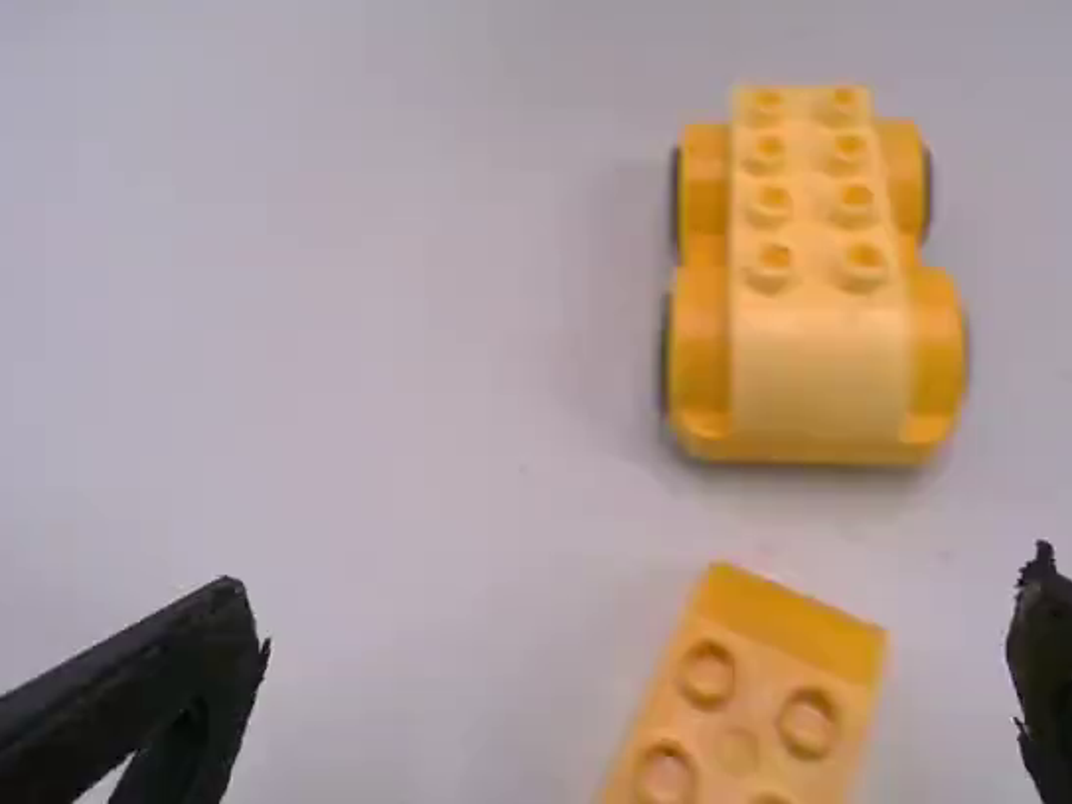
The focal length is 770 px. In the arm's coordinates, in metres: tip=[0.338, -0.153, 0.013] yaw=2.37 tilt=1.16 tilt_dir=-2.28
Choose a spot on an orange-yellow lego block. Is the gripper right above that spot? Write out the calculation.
Orange-yellow lego block: at (757, 714)
Spot straight below the gripper: (664, 691)
Error right in the image ≈ 0.013 m
Error up in the image ≈ -0.004 m
Image right, in the arm's axes = (cos(yaw), sin(yaw)) = (cos(2.37), sin(2.37)) = (-0.717, 0.697)
Image up, in the arm's axes = (-sin(yaw), cos(yaw)) = (-0.697, -0.717)
Move = error right · image right + error up · image up = 0.013 · (-0.717, 0.697) + (-0.004) · (-0.697, -0.717) = (-0.007, 0.012) m
Goal = tip + move = (0.338, -0.153) + (-0.007, 0.012) = (0.331, -0.141) m
Distance to move = √((-0.007)² + 0.012²) = 0.014 m
Lined up (within 0.02 m)? 0.014 < 0.02, so yes
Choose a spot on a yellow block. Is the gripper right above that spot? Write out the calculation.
Yellow block: at (814, 334)
Spot straight below the gripper: (664, 691)
Error right in the image ≈ 0.030 m
Error up in the image ≈ 0.054 m
Image right, in the arm's axes = (cos(yaw), sin(yaw)) = (cos(2.37), sin(2.37)) = (-0.717, 0.697)
Image up, in the arm's axes = (-sin(yaw), cos(yaw)) = (-0.697, -0.717)
Move = error right · image right + error up · image up = 0.030 · (-0.717, 0.697) + 0.054 · (-0.697, -0.717) = (-0.059, -0.018) m
Goal = tip + move = (0.338, -0.153) + (-0.059, -0.018) = (0.279, -0.171) m
Distance to move = √((-0.059)² + (-0.018)²) = 0.062 m
Lined up (within 0.02 m)? 0.062 ≥ 0.02, so no
